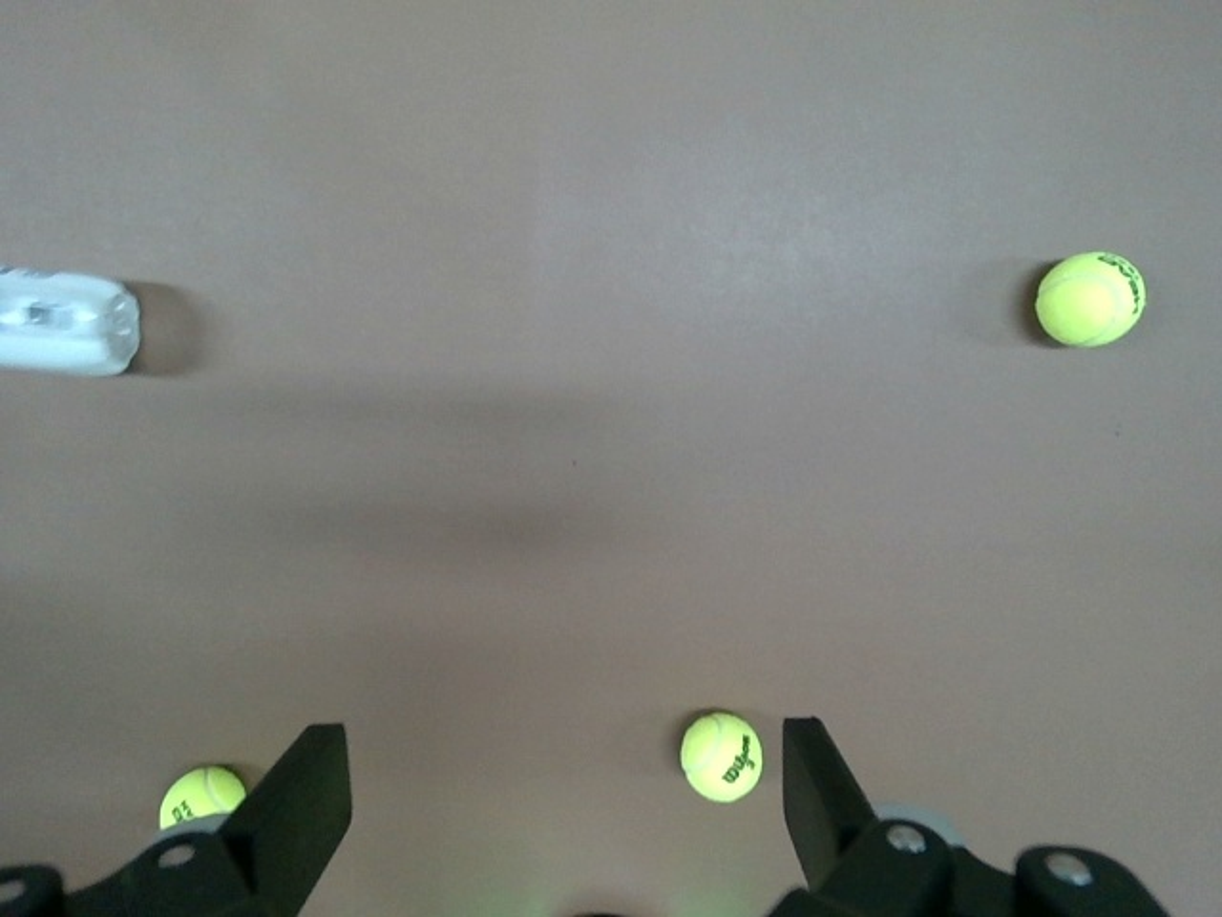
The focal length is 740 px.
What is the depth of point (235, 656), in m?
0.661
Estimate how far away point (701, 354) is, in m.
0.585
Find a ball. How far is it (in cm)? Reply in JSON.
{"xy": [1093, 297], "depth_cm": 51.1}
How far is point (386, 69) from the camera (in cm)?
55.1
